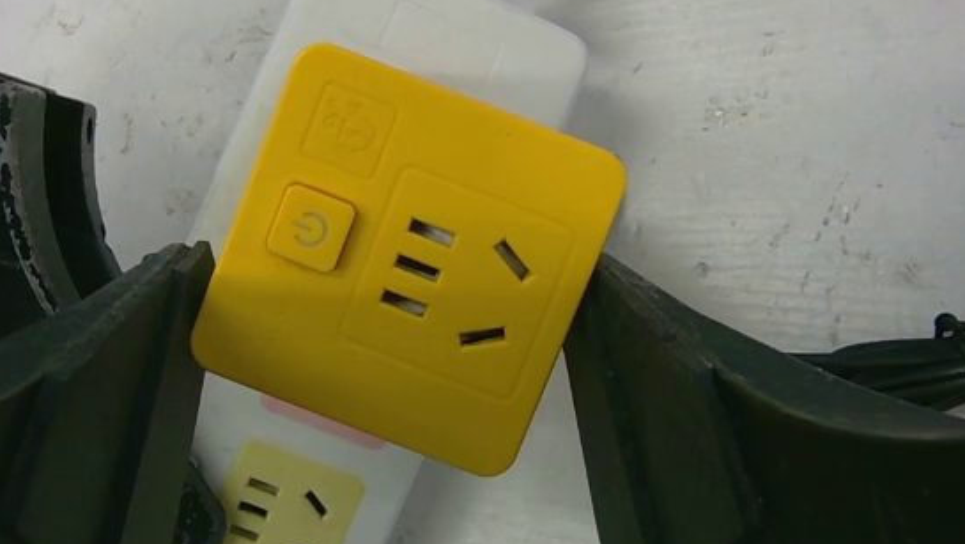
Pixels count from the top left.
**Does the yellow plug @ column 425, row 215 measure wider than 4 centimetres across? (yes/no)**
yes

**Find the depth of the yellow plug @ column 425, row 215. [centimeters] Round it. Tell me briefly.**
The depth is 12 centimetres.

